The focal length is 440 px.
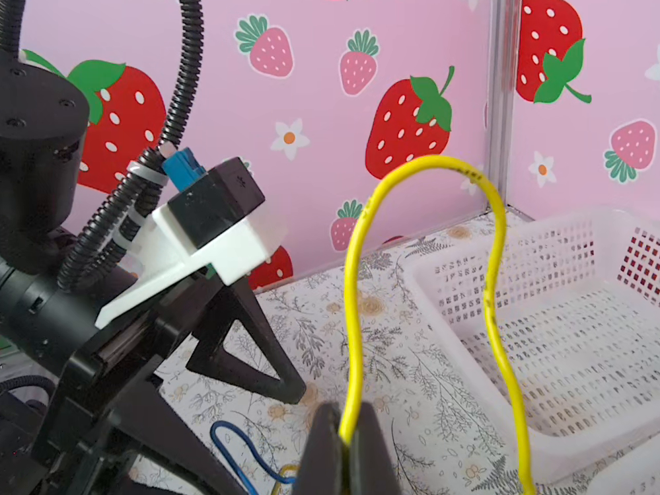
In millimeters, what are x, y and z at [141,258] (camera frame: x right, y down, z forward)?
(-85, 3, 207)

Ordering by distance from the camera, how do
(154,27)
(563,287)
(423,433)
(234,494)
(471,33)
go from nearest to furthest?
1. (234,494)
2. (423,433)
3. (154,27)
4. (563,287)
5. (471,33)

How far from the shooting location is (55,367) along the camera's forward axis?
229 millimetres

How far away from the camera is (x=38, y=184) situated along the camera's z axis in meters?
0.202

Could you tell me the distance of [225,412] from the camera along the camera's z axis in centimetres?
55.3

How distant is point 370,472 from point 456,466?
0.439 meters

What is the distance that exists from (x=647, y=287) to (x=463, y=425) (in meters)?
0.316

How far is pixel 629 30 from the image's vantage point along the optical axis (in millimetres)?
552

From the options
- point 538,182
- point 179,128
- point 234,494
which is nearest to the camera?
point 179,128

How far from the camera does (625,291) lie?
0.609 metres

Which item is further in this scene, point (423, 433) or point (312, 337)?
point (312, 337)

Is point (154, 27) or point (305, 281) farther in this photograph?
point (305, 281)

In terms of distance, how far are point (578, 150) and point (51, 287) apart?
0.731 metres

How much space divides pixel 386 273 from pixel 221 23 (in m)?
0.430

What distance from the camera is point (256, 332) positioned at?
281 millimetres

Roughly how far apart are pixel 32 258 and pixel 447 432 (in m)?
0.422

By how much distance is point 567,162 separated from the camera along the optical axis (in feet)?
2.350

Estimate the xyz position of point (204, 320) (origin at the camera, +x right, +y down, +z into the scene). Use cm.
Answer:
(-7.7, 4.0, 28.9)

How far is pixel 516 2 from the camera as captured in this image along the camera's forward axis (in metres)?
0.698

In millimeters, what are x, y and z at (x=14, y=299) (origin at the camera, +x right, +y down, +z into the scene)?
(-151, 21, 225)

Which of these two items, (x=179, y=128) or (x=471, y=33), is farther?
(x=471, y=33)

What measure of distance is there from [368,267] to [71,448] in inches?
22.28

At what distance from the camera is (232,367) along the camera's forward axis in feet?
0.974
